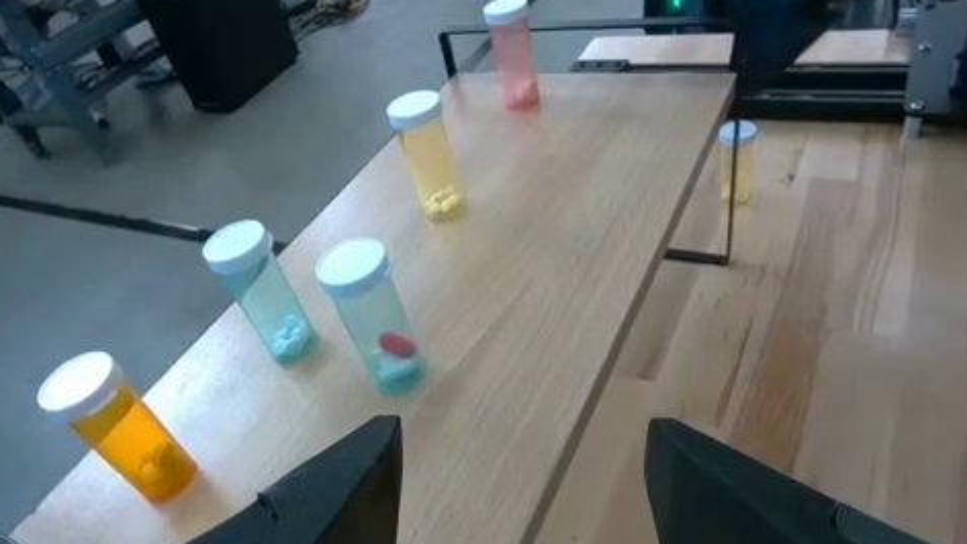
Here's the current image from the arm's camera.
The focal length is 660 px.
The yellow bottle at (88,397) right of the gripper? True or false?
False
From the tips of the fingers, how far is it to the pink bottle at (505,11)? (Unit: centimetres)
Approximately 34.5 cm
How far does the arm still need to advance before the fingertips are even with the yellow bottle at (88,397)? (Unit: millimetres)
Approximately 101 mm
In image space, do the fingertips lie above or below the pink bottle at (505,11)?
Below
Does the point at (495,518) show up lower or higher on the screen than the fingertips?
Lower
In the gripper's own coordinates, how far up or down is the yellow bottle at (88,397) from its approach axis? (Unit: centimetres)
Down: 3.9 cm
